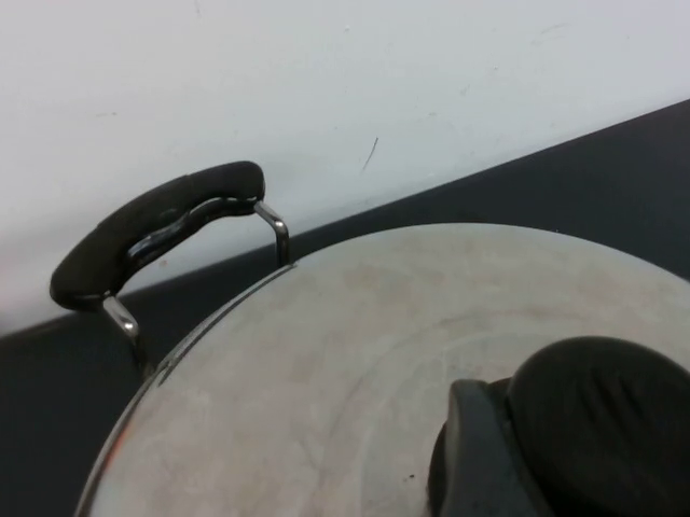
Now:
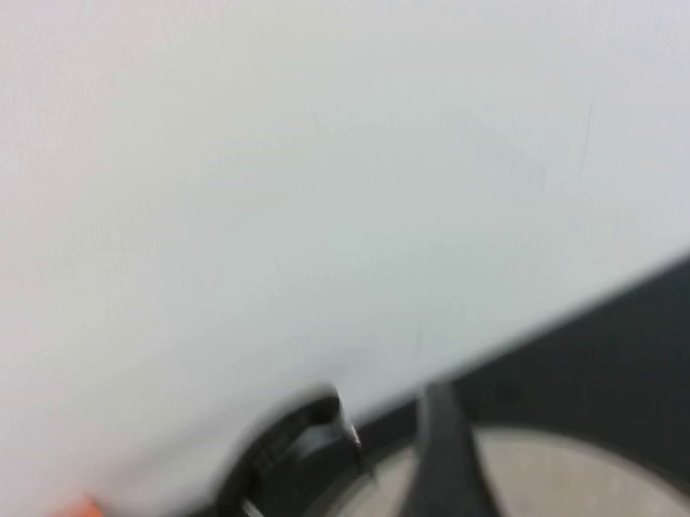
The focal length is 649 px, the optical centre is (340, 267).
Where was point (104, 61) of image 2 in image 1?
out of view
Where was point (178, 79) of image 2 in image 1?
out of view
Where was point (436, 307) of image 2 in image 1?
[396, 89]
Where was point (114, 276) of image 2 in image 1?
out of view
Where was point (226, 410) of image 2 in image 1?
[108, 183]
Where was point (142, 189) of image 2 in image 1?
out of view
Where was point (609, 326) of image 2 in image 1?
[587, 152]
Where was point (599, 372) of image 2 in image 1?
[569, 200]
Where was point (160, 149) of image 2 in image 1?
out of view
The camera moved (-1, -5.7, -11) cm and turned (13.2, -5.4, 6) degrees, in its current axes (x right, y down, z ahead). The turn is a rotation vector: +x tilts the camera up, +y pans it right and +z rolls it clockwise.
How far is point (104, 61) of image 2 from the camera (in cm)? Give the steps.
Match in image 1: out of view, so can't triangulate
Estimated depth ≈ 32.9 cm
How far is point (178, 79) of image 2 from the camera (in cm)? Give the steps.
Match in image 1: out of view, so can't triangulate
Estimated depth ≈ 35.1 cm
